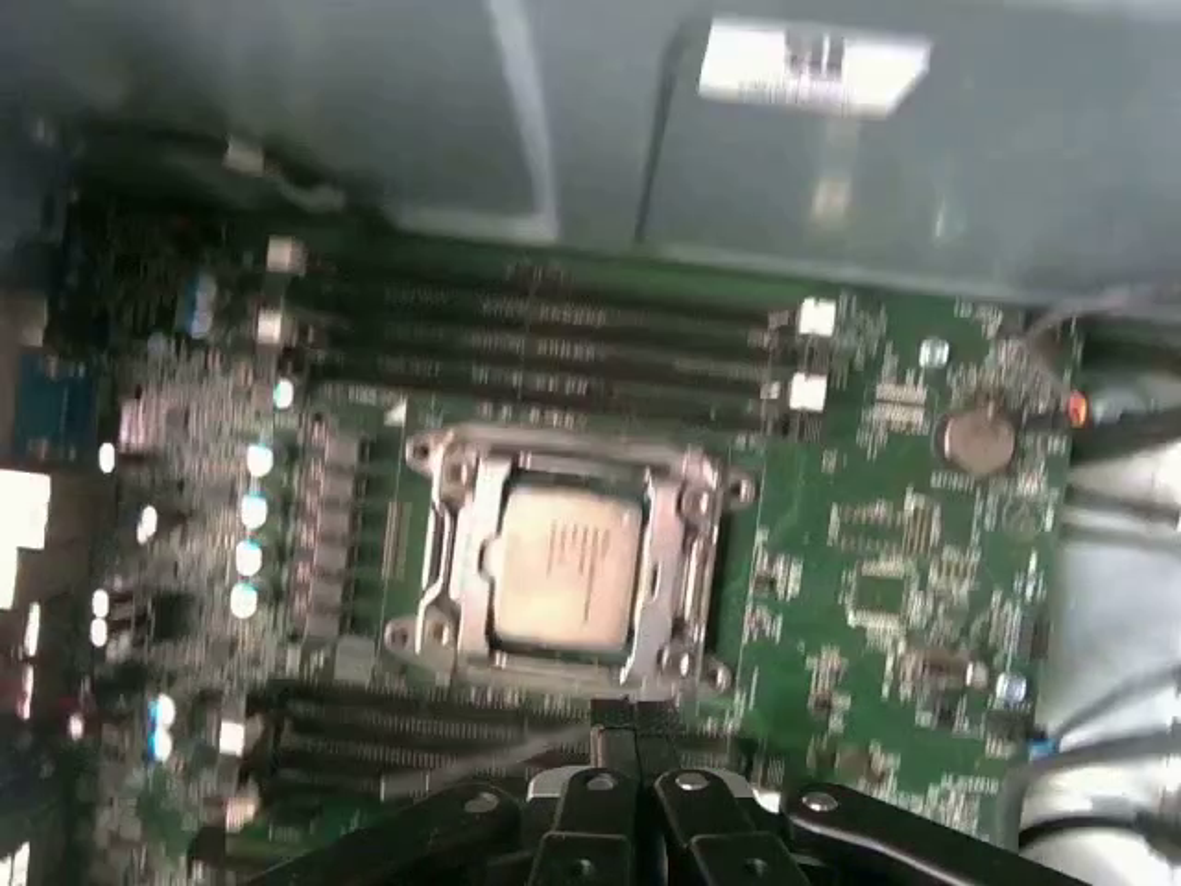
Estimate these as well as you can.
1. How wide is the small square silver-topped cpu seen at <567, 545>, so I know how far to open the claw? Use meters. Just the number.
0.039
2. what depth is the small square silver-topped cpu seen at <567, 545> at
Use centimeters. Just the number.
21.0
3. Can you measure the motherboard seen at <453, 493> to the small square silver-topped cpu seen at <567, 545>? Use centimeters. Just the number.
3.7
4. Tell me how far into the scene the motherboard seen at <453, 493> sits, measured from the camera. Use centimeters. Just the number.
21.4
